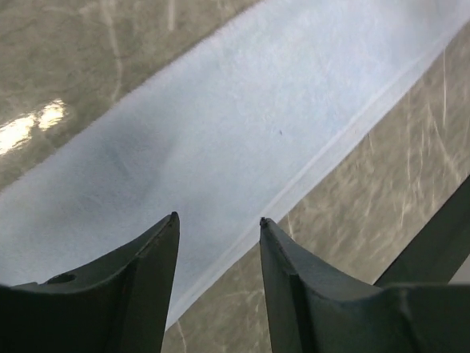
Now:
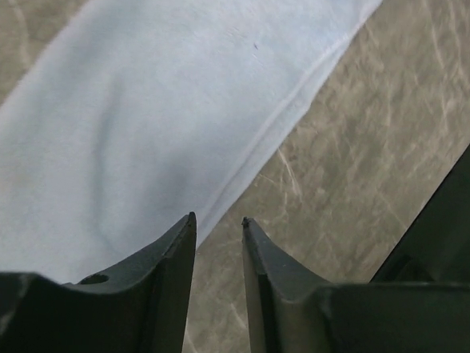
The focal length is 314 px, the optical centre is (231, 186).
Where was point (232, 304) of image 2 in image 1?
[223, 347]
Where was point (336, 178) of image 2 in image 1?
[322, 251]
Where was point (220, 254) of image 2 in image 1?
[225, 303]
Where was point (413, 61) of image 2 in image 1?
[392, 170]
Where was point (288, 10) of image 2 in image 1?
[324, 114]
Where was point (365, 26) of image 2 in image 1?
[368, 136]
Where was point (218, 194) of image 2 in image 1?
[237, 252]
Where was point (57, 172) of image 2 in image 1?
[112, 212]
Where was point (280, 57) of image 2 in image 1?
[309, 149]
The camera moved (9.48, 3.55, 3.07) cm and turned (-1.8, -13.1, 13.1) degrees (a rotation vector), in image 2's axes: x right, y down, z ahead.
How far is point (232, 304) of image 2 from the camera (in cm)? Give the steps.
Same point in image 1: (223, 347)
Lens distortion: small
With the camera's turn undone = (223, 347) rotated by (1.8, 13.1, -13.1) degrees = (331, 329)
Shift in x = 331 − 232 = 99 px
Pixels from centre = 331 − 231 = 100 px
Depth = (focal length × move right − pixels from centre × move ahead) ÷ shift = (314 × 9.48 − 100 × 3.07) ÷ 99 = (2976.72 − 307) ÷ 99 = 2669.72 ÷ 99 = 27.0 cm
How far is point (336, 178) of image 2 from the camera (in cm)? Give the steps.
Same point in image 1: (322, 251)
Lens distortion: small
With the camera's turn undone = (322, 251) rotated by (1.8, 13.1, -13.1) degrees = (419, 214)
Shift in x = 419 − 336 = 83 px
Pixels from centre = 419 − 231 = 188 px
Depth = (focal length × move right − pixels from centre × move ahead) ÷ shift = (314 × 9.48 − 188 × 3.07) ÷ 83 = (2976.72 − 577.16) ÷ 83 = 2399.56 ÷ 83 = 28.9 cm
